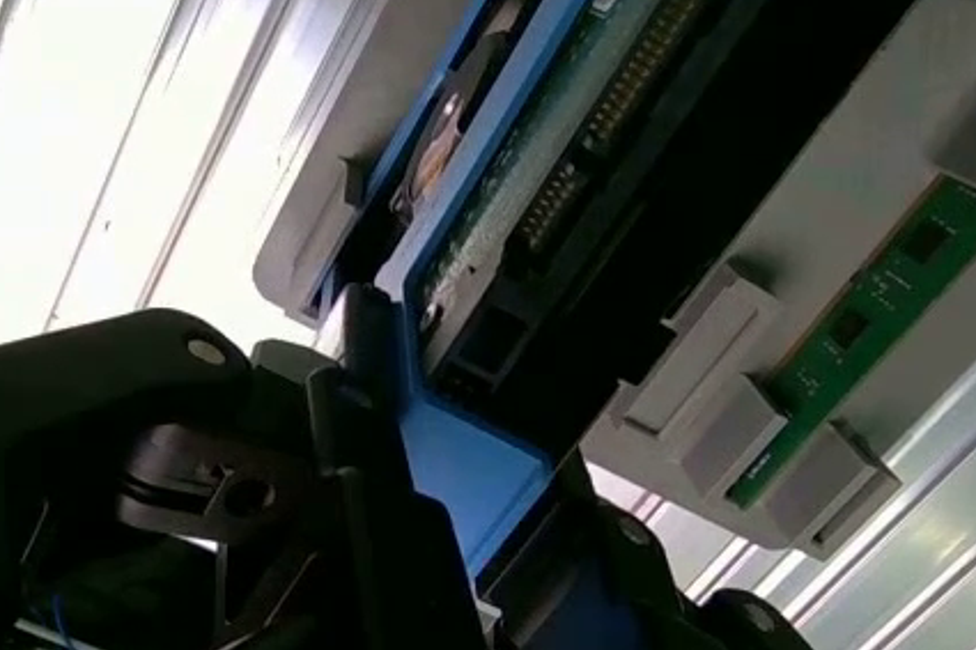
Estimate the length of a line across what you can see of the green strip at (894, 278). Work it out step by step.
Physical span ≈ 2.0 cm
Edge pixels: (874, 260), (927, 308)
Span in pixels = √((927 − 874)² + (308 − 260)²) = 72 px
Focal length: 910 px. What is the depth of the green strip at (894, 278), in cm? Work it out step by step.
Depth = focal length × physical span / span in pixels = 910 × 2.0 / 72 = 25.3 cm
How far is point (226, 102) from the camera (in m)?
0.24
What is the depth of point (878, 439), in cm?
29.3
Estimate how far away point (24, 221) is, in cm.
26.2
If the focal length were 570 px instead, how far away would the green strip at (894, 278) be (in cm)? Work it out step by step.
Depth = focal length × physical span / span in pixels = 570 × 2.0 / 72 = 15.8 cm
